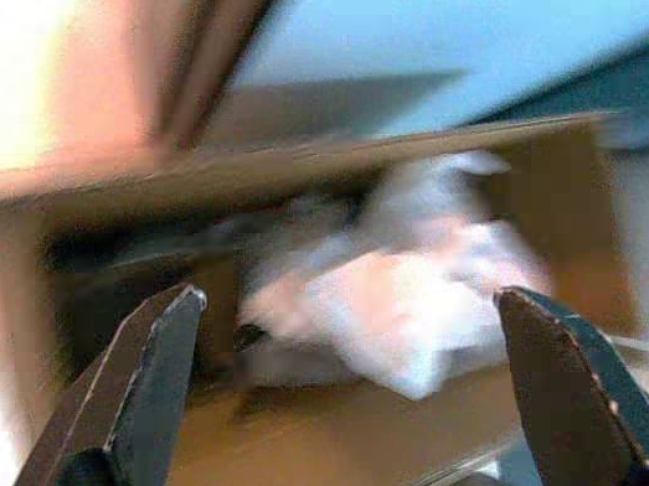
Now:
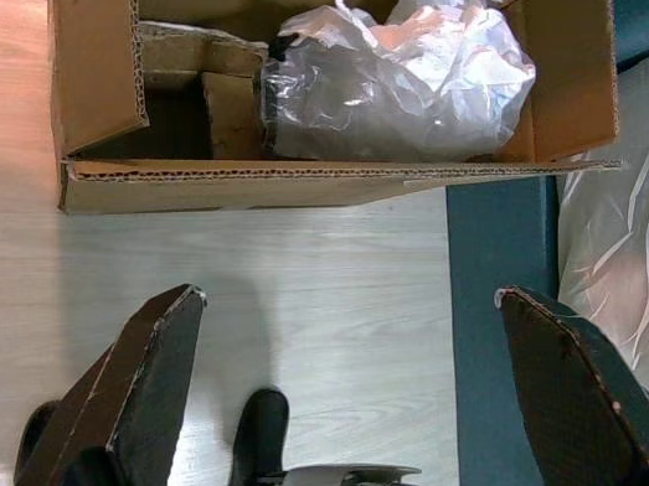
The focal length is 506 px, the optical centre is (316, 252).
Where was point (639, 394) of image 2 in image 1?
on the gripper
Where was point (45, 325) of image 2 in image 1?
out of view
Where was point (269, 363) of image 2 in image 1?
out of view
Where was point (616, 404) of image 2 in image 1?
on the gripper
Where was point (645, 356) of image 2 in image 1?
out of view
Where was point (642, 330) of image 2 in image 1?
out of view
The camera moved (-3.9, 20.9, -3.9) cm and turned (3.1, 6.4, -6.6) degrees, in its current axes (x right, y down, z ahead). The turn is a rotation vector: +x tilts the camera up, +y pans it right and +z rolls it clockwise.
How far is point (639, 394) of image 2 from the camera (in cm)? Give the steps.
Match in image 1: it moves with the camera, so can't triangulate
Estimated depth ≈ 7.3 cm
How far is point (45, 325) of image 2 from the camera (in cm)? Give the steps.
Match in image 1: out of view, so can't triangulate
Estimated depth ≈ 56.5 cm
